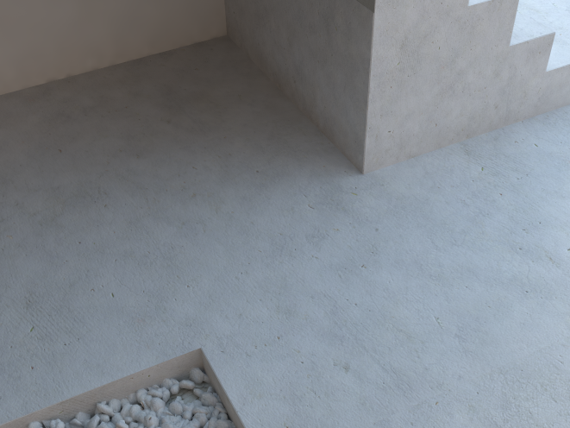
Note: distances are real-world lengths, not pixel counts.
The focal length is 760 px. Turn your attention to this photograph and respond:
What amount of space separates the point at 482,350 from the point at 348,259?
0.49 m

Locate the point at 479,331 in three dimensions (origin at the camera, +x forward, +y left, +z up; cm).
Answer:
(207, -53, -32)

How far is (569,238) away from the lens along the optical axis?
7.71 ft

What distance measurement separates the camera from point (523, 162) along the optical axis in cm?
264

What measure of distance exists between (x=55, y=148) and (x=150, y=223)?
58 cm

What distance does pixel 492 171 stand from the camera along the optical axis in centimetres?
261

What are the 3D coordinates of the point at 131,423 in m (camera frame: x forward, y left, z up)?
(1.96, 0.40, -0.55)

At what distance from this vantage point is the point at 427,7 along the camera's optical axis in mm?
2317

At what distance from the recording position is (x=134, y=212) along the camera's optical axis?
8.14 feet

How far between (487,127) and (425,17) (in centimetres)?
60

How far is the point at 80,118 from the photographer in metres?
2.91

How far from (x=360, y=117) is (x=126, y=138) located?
0.88 metres

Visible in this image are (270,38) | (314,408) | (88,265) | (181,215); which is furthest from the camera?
(270,38)

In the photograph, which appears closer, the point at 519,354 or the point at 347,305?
the point at 519,354

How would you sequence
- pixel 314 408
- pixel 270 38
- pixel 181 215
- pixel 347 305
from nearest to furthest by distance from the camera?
pixel 314 408 → pixel 347 305 → pixel 181 215 → pixel 270 38

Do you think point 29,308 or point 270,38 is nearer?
point 29,308

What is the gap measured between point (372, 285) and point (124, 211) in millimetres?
854

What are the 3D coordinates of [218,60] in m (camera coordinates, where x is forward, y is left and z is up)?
(3.22, 0.28, 0.64)

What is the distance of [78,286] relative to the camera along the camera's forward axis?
7.31 feet

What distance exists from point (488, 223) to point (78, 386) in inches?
52.3

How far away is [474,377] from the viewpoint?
1.96 meters

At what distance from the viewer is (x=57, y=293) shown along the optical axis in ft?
7.23

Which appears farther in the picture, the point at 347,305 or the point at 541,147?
the point at 541,147
